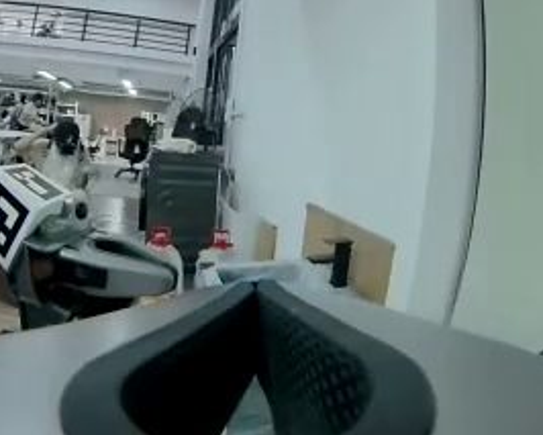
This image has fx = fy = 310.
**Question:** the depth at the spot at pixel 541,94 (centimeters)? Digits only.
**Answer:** 66.6

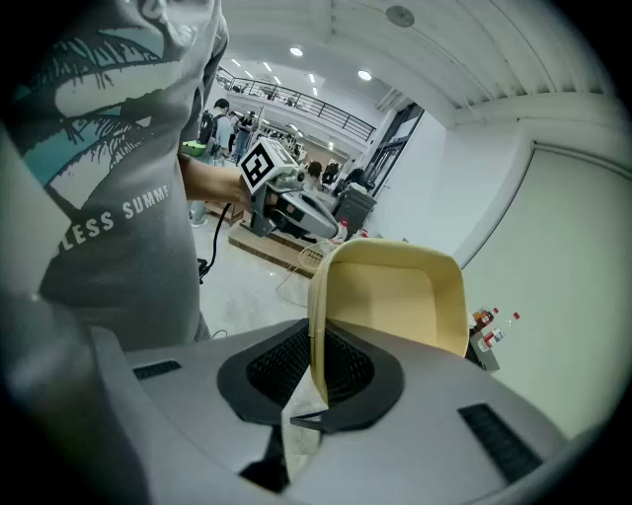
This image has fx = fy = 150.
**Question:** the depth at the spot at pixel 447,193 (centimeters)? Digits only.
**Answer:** 120.2

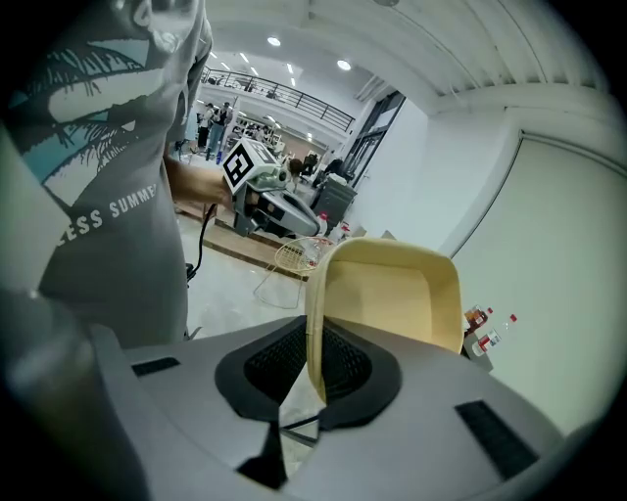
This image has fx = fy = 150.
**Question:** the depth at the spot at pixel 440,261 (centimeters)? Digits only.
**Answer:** 13.2

